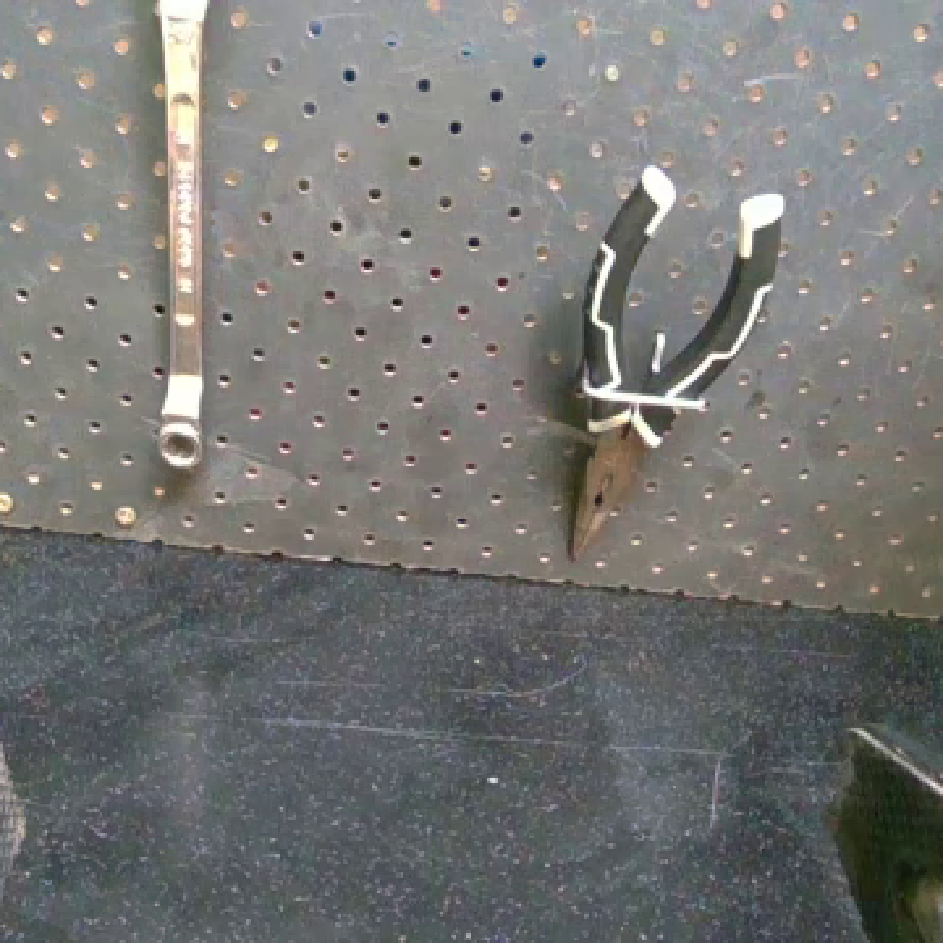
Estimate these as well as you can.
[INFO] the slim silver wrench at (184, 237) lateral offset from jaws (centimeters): left: 10
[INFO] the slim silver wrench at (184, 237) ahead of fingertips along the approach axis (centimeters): 24
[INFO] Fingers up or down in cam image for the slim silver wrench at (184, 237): up
